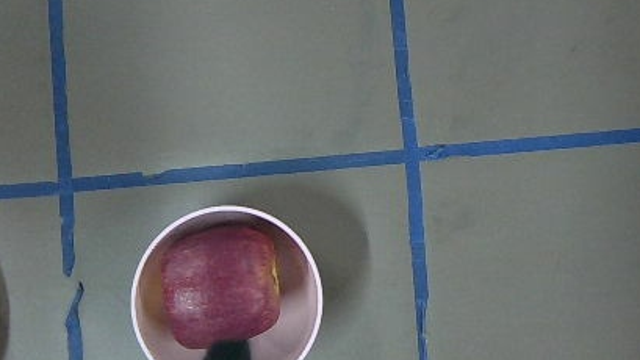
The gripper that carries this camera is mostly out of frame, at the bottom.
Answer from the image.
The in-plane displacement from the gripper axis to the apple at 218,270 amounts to 13.8 centimetres left and 8.5 centimetres down.
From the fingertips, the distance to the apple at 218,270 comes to 33.0 centimetres.
